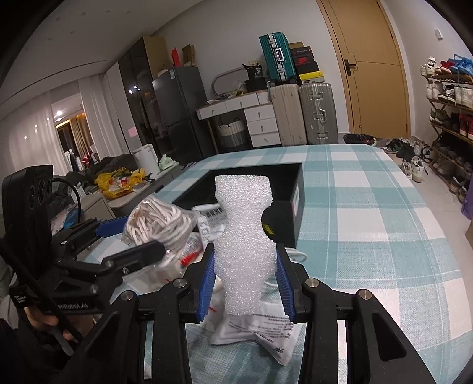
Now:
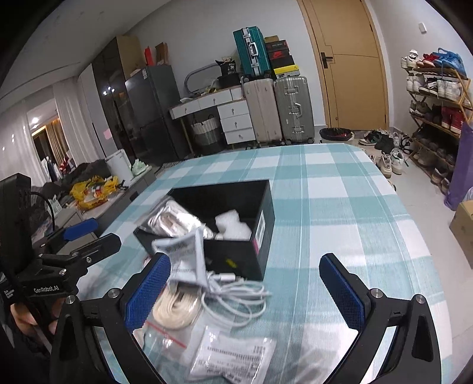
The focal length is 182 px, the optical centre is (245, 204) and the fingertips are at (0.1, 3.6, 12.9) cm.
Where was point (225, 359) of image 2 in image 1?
[257, 322]
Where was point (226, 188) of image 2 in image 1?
[263, 170]
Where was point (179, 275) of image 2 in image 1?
[218, 236]
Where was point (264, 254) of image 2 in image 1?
[297, 224]
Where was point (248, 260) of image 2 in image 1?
[284, 226]
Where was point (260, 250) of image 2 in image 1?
[295, 217]
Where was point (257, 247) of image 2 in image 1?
[294, 213]
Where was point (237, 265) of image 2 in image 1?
[274, 232]
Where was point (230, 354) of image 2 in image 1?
[261, 317]
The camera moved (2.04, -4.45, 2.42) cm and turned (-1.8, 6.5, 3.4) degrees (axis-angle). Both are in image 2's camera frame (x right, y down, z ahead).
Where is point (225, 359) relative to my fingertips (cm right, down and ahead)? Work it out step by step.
Same point in image 1: (257, 322)
Lens distortion: too large to triangulate
Depth by eye: about 13.2 cm
Right of the camera: about -2.0 cm
Down from the camera: about 15.6 cm
From the fingertips = (right, down, depth) - fingertips = (-2.0, 15.6, 13.2) - (0.1, 3.6, 12.9) = (-2.1, 12.0, 0.3) cm
Would the fingertips close on that exact spot? no
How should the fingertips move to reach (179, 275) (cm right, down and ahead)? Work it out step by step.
Same point in image 1: (218, 236)
Lens distortion: too large to triangulate
Depth by eye: about 17.4 cm
Right of the camera: about -7.0 cm
Down from the camera: about 7.5 cm
From the fingertips = (right, down, depth) - fingertips = (-7.0, 7.5, 17.4) - (0.1, 3.6, 12.9) = (-7.1, 3.9, 4.5) cm
Would the fingertips close on that exact spot? no
